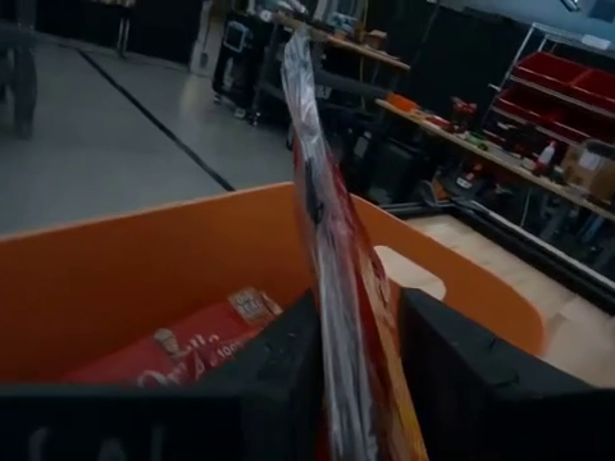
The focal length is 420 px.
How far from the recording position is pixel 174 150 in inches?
113.81

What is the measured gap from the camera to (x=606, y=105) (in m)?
3.096

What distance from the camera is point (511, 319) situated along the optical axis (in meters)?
0.253

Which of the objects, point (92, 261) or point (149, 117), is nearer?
point (92, 261)

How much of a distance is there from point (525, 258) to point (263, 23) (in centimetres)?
385.5

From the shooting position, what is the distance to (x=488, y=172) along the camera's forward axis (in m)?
2.813

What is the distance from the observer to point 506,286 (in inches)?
10.33

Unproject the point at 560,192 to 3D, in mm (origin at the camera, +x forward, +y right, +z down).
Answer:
(2423, 1530, -229)

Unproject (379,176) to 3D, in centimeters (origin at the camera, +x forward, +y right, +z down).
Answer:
(311.3, 54.8, -41.0)

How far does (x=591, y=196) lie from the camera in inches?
95.20

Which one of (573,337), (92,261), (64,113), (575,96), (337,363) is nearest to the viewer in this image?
(337,363)

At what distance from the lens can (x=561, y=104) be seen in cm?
331.4

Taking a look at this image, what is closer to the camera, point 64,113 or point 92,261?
point 92,261

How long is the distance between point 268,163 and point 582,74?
8.592 feet

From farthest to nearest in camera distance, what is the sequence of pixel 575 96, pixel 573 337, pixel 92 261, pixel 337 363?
pixel 575 96 > pixel 573 337 > pixel 92 261 > pixel 337 363

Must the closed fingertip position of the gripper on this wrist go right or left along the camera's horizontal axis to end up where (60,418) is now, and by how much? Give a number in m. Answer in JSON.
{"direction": "left", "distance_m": 0.036}

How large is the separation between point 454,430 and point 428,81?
4.680 meters

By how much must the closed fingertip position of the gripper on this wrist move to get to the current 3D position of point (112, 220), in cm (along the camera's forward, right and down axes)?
(7.1, -9.8, -2.4)

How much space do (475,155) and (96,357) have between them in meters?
2.963

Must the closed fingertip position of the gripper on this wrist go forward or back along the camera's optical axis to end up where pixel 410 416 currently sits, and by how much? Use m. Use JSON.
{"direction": "back", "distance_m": 0.027}

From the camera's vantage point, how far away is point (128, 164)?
247.0 centimetres

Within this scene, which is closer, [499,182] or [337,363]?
[337,363]

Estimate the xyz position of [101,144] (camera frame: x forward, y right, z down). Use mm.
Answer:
(2595, -1253, -528)

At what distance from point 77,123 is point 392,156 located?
2.133 meters

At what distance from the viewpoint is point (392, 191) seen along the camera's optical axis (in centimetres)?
304.8

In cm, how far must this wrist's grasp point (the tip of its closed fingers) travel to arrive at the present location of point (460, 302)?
19.4

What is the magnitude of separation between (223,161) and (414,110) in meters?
1.517
